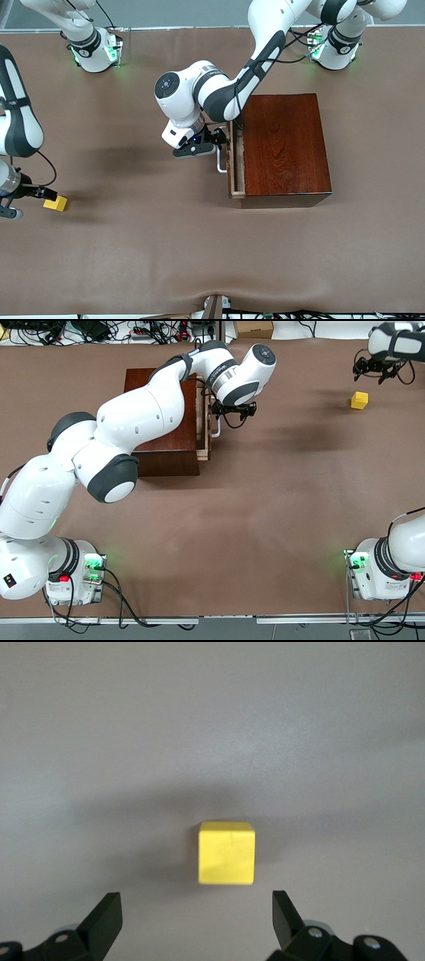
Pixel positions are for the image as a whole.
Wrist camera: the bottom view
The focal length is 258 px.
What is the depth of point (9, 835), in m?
0.276
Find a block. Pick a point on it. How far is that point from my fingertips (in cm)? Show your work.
Where the fingertips would meet: at (197, 896), depth ≈ 16.4 cm
Block: at (226, 852), depth ≈ 23.0 cm
Ahead = object depth - fingertip depth = 23.0 - 16.4 = 6.6 cm
Right of the fingertips ≈ 2.2 cm
Down from the fingertips ≈ -1.5 cm
Total distance = √(ahead² + right² + down²) = √(6.6² + 2.2² + (-1.5)²) = 7.1 cm
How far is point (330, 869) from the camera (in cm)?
27.9
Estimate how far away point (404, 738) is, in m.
0.265
